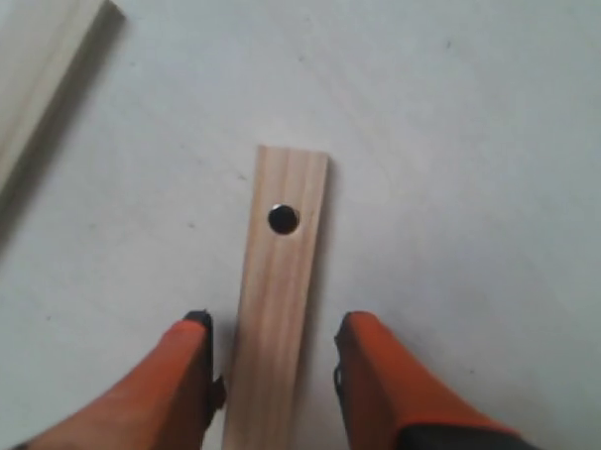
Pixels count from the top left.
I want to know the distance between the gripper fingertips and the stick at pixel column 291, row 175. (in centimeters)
4.2 centimeters
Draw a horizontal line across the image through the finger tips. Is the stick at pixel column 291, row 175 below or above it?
above
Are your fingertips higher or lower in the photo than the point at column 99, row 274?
lower
